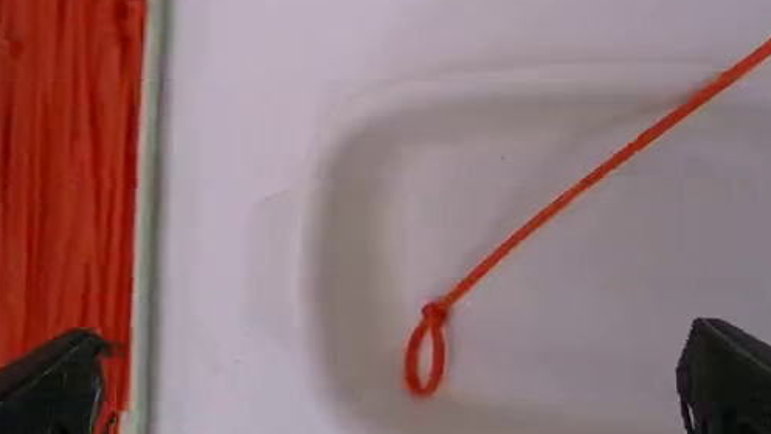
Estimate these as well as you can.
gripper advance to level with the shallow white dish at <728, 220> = 106 mm
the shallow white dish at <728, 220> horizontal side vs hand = Right
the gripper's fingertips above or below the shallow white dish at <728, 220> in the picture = Below
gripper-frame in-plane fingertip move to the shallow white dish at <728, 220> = Right by 116 mm, down by 45 mm
